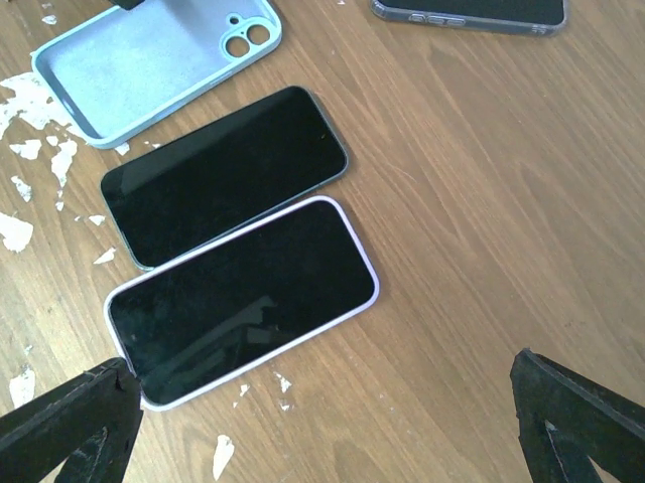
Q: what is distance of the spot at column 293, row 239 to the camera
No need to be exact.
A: 24 centimetres.
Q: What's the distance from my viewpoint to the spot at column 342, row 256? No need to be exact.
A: 24 centimetres.
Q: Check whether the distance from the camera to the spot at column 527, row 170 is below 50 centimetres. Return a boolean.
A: True
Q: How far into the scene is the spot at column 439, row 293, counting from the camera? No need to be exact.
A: 25 centimetres.
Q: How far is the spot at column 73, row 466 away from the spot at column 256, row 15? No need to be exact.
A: 28 centimetres.
